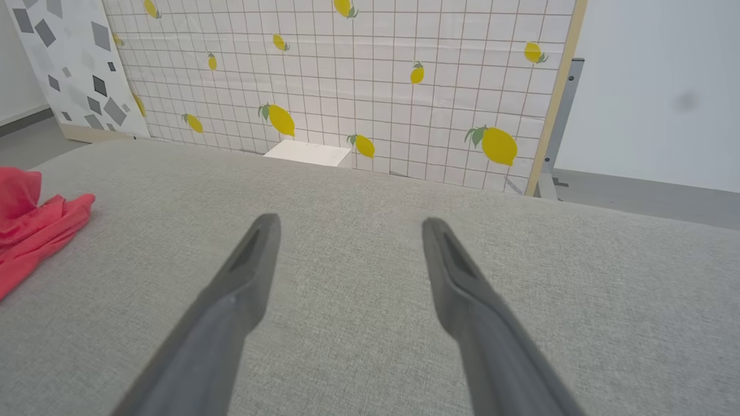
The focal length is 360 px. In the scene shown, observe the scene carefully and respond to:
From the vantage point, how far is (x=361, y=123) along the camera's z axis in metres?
0.95

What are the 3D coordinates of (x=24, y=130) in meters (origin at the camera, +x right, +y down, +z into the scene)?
(-1.707, -0.382, 1.573)

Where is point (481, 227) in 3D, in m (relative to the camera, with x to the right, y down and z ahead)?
(0.103, 0.018, 0.347)

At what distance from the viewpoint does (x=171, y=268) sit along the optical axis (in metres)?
0.29

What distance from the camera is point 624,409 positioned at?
8.22 inches

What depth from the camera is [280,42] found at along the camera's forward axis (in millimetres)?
892

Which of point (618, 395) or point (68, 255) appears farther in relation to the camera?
point (68, 255)

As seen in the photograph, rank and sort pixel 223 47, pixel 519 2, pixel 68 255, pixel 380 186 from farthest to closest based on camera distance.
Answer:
pixel 223 47, pixel 519 2, pixel 380 186, pixel 68 255

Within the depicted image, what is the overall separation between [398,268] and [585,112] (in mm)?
884

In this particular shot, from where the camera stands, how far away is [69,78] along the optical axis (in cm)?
121.0

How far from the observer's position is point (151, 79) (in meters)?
1.09

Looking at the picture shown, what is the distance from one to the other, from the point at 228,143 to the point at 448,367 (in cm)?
108.5

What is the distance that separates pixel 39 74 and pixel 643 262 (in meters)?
1.88

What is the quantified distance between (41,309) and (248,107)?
0.88m

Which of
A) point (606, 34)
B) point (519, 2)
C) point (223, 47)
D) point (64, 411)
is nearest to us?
point (64, 411)

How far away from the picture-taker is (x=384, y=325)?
250mm

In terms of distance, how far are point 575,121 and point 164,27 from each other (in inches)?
46.00

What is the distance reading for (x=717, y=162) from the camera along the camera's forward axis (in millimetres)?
916

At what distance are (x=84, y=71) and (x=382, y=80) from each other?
1105 mm

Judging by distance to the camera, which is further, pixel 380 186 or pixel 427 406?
pixel 380 186

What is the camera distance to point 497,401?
6.8 centimetres

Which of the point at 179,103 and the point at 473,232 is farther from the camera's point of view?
the point at 179,103

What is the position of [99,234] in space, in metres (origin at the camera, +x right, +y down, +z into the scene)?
(-0.262, 0.026, 0.325)
